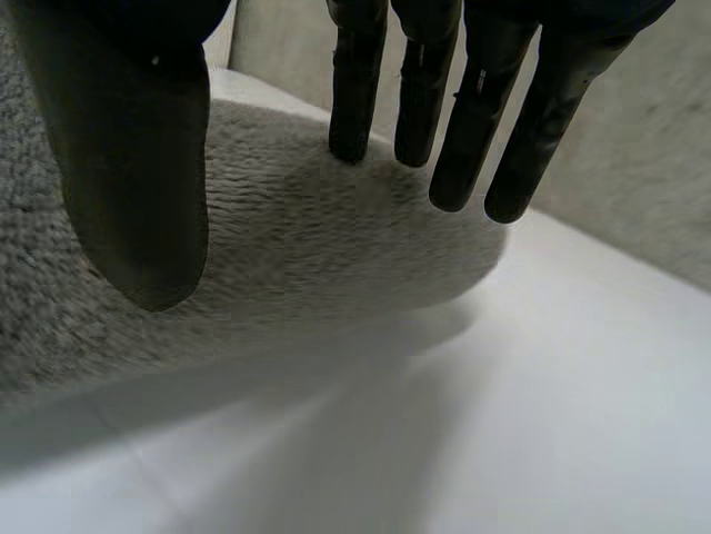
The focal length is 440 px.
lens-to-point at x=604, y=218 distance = 527mm
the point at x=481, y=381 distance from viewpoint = 250mm
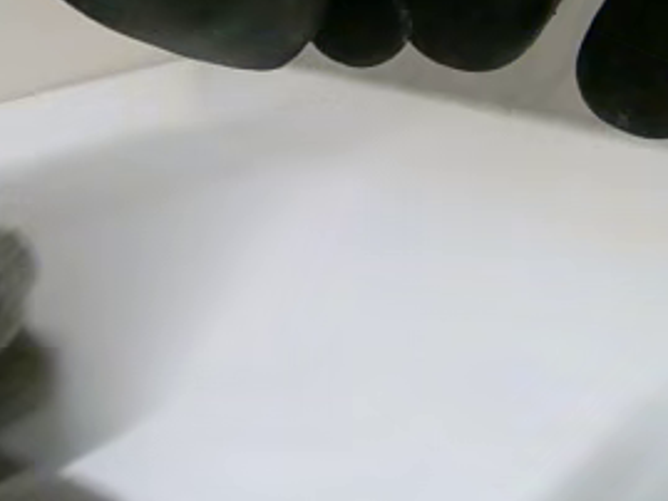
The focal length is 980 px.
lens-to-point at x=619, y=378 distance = 387mm
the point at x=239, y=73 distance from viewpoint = 797mm
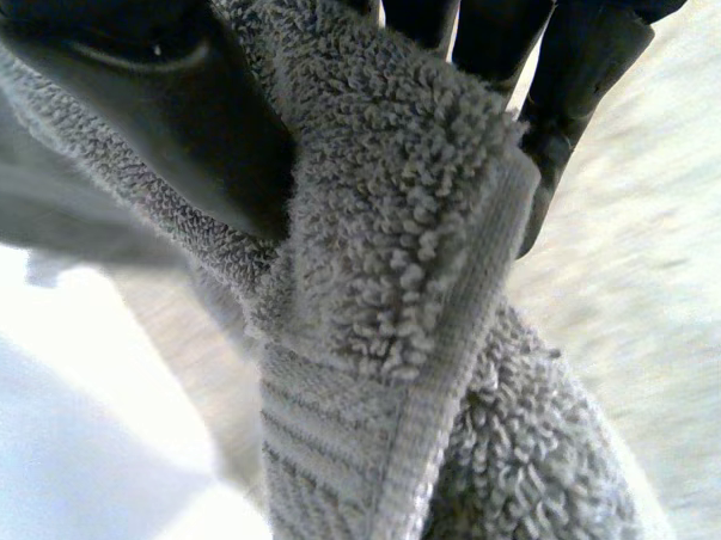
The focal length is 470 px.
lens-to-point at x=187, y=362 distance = 714mm
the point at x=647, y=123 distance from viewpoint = 600mm
